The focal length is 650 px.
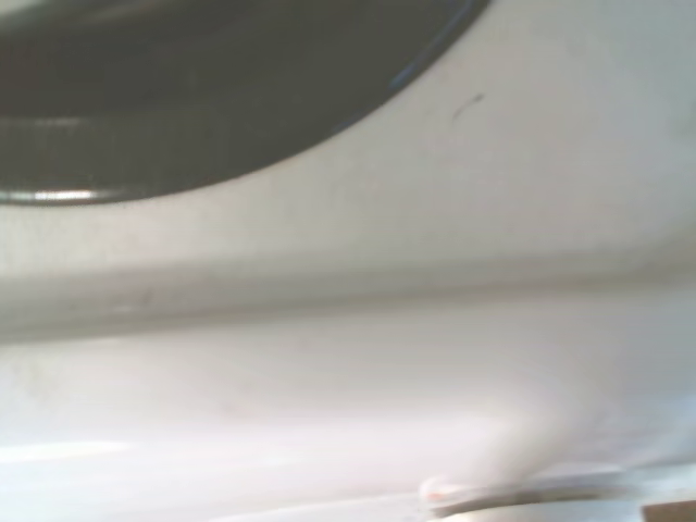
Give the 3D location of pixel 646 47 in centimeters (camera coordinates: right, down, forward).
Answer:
(5.1, -3.8, 11.6)

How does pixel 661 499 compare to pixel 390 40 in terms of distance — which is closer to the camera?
pixel 390 40

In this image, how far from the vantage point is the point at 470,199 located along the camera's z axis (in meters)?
0.114

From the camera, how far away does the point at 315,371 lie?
0.331ft

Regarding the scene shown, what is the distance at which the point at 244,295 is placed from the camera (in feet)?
0.360

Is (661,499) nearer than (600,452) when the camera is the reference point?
No

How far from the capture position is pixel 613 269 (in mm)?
113

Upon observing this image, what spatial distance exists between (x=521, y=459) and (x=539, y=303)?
2.9 cm

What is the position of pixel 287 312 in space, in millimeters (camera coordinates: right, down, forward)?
(-11, 8, 104)

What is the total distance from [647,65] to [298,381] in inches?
3.21

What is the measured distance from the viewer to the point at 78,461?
10.3 cm

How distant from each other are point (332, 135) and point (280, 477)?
0.059 metres

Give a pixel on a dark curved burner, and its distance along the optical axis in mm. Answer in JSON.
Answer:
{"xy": [195, 98], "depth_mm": 110}

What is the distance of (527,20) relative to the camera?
115 mm

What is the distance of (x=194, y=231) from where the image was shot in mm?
112

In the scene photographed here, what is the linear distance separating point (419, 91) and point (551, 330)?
0.046 metres

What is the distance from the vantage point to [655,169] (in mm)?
115

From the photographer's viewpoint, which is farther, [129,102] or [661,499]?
[661,499]
